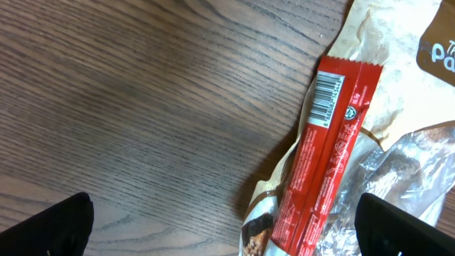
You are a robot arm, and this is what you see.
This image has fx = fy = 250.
[request] With the camera held level facing south, which way from centre lies the red bar wrapper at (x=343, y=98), west or east?
[reply] West
[request] Which side of the red bar wrapper do I put my fingers on to slide it farther from the gripper, right or left, in the camera view?
[reply] Left
[request] If this image is rotated 90 degrees counterclockwise, would the barcode end up below or above the gripper?
[reply] Above
